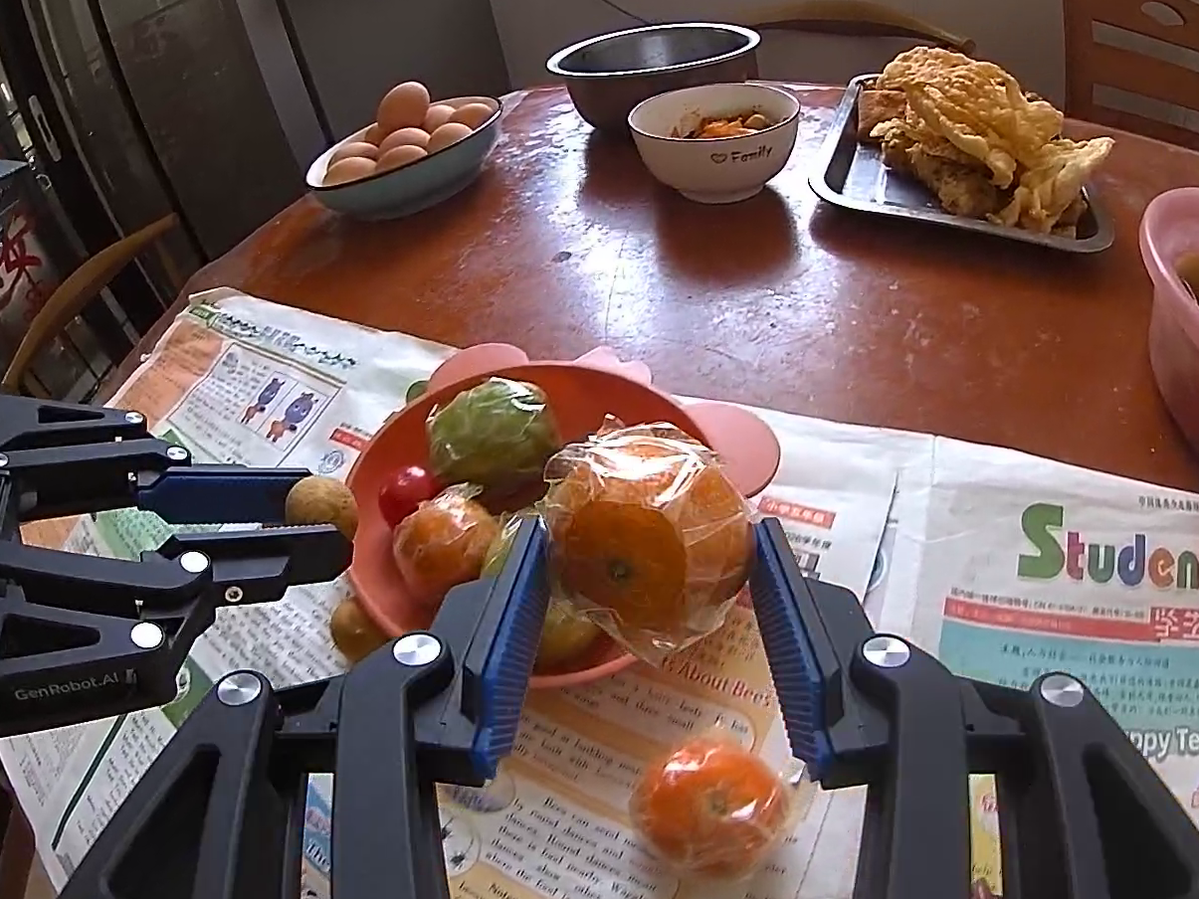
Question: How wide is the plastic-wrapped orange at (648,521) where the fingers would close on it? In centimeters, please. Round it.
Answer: About 4cm.

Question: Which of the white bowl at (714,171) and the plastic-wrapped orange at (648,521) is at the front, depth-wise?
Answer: the plastic-wrapped orange

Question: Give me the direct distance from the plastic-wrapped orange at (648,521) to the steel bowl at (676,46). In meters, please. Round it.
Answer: Best guess: 0.56m.

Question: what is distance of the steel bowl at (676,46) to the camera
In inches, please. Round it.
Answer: Looks like 21in.

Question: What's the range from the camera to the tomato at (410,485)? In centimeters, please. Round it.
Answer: Estimated at 22cm.

